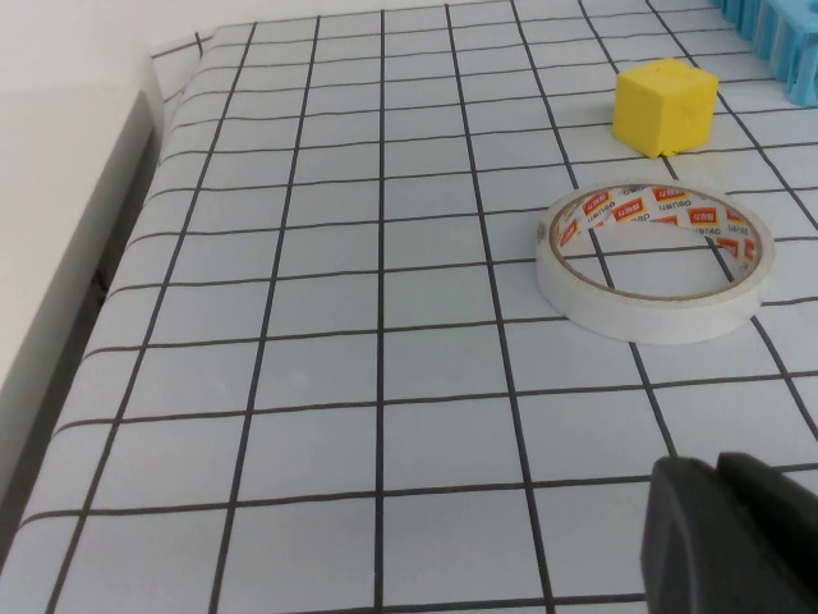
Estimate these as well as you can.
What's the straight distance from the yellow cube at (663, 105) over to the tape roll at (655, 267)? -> In the real scene, the yellow cube and the tape roll are separated by 104 millimetres, point to point.
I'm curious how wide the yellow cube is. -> The width across the yellow cube works out to 51 millimetres.
